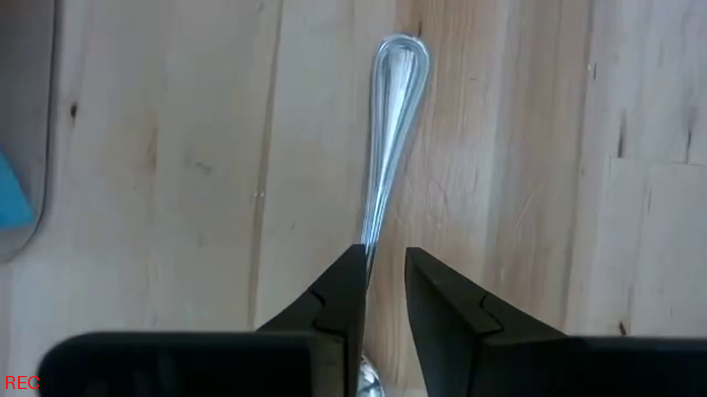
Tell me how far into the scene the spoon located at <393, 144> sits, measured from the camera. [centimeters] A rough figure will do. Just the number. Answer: 14
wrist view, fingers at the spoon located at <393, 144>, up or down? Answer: up
